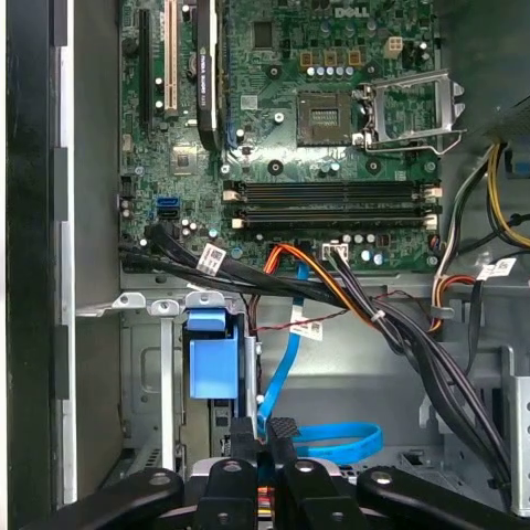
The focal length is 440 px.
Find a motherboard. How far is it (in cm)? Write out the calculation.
Position in the image: (248, 154)
Endpoints: (122, 136), (419, 136)
Size in pixels = 419 - 122 = 297 px
Physical size: about 22.0 cm
Depth = focal length * physical size / size in pixels = 440 * 22.0 / 297 = 32.6 cm
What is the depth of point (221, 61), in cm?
27.5
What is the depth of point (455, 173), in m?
0.342
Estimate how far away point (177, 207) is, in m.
0.331
